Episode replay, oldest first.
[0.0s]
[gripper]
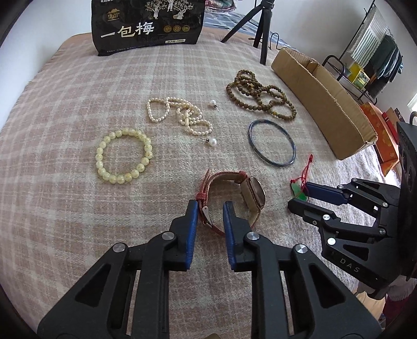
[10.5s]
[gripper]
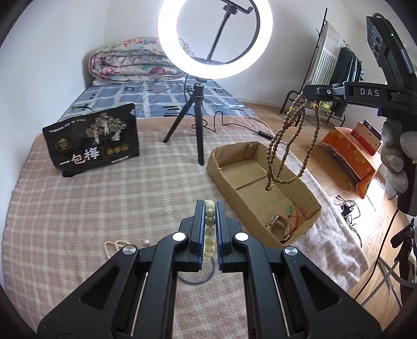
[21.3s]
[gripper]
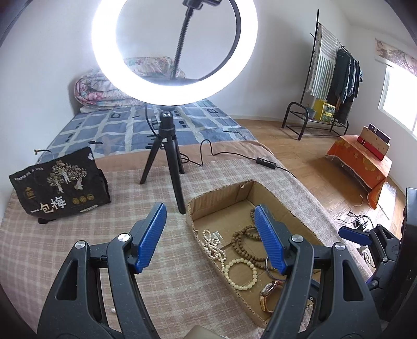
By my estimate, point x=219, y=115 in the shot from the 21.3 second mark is 92.3 centimeters from the camera.
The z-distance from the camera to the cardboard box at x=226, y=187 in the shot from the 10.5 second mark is 31.6 centimeters.
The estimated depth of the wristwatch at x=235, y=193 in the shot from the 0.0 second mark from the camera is 14.9 centimeters.
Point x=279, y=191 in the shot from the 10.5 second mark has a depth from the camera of 39.2 centimeters.
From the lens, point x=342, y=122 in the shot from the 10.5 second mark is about 214.6 centimeters away.
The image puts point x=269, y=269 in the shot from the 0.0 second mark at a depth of 5.3 centimeters.
